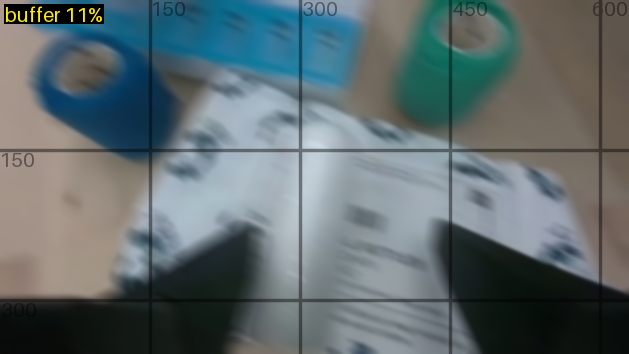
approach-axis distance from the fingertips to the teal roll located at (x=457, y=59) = 5.3 cm
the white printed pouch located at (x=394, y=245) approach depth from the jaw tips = 0.7 cm
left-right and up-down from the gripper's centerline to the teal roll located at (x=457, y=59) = Right by 5.2 cm, up by 5.6 cm
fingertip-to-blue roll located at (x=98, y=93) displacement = Left by 10.5 cm, up by 4.2 cm, forward by 4.6 cm
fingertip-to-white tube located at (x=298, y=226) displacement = Left by 1.6 cm, up by 0.6 cm, back by 0.7 cm
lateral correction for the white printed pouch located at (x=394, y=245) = Right
